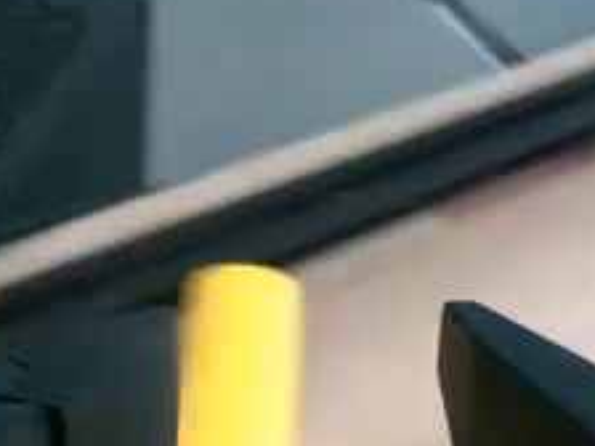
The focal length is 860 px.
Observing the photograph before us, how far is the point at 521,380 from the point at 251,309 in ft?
0.49

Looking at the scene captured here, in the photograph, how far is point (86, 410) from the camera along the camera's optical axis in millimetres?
70

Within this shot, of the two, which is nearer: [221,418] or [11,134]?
[221,418]

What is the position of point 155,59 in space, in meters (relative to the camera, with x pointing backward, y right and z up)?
(-1.571, -0.266, 0.303)

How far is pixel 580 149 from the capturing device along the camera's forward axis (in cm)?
32.5

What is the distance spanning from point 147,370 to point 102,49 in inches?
26.92

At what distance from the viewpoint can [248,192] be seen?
26.9 centimetres

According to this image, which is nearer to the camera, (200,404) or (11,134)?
(200,404)

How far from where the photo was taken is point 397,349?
0.26 meters

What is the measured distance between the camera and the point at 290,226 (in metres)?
0.27

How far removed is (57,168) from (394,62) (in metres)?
1.08

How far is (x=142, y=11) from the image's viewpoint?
778mm

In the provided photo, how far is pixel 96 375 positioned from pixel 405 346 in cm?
18.9

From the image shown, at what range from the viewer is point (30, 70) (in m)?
0.70

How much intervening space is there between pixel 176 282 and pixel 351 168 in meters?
0.07

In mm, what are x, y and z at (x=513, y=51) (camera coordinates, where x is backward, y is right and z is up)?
(-1726, 423, 339)

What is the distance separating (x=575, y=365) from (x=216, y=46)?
1578mm

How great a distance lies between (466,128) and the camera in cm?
30.1

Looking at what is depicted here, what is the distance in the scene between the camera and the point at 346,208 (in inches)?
10.81

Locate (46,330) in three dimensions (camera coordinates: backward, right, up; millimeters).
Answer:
(-232, -69, -29)
